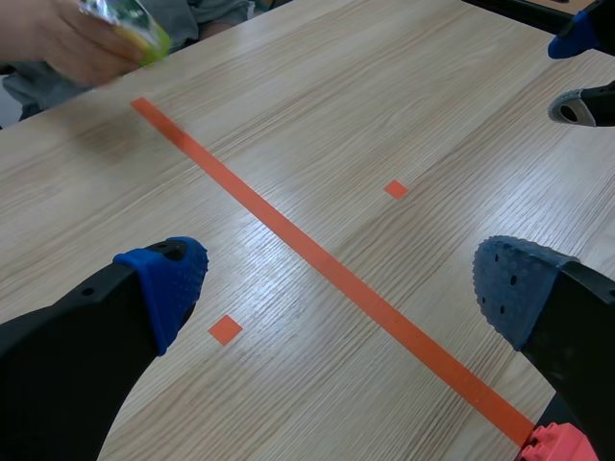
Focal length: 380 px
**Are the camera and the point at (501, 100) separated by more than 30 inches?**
no

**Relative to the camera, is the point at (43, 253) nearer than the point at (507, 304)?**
no

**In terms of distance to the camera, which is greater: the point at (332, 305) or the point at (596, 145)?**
point at (596, 145)

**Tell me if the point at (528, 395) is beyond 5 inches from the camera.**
yes

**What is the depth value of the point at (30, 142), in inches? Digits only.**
17.3

